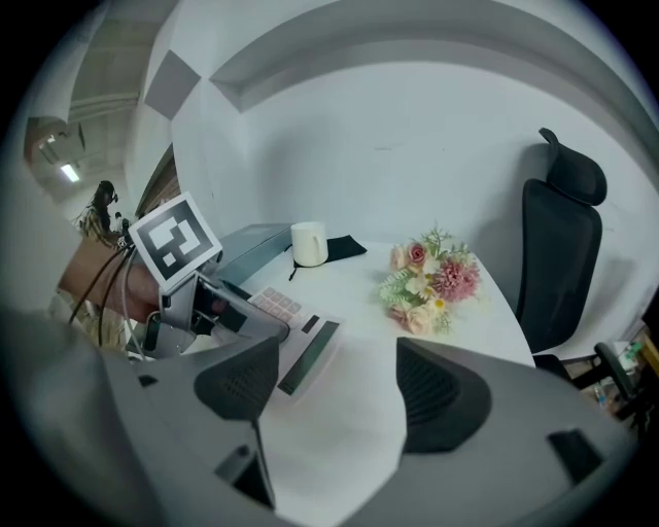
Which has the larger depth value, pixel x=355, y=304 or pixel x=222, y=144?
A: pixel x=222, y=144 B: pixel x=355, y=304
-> A
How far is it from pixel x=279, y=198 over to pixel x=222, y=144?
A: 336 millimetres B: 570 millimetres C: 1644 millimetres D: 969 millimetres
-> A
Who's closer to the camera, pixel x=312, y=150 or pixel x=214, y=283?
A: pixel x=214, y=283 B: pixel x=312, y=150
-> A
